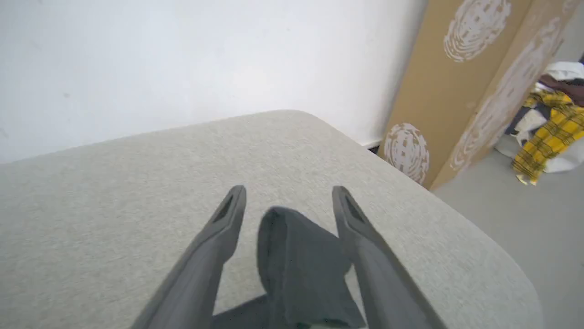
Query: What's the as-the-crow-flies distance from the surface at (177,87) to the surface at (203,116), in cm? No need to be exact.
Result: roughly 9 cm
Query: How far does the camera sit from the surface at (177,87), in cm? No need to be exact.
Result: roughly 49 cm
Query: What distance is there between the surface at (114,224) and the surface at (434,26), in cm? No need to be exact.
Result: roughly 80 cm
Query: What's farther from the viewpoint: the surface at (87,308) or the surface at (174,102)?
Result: the surface at (174,102)
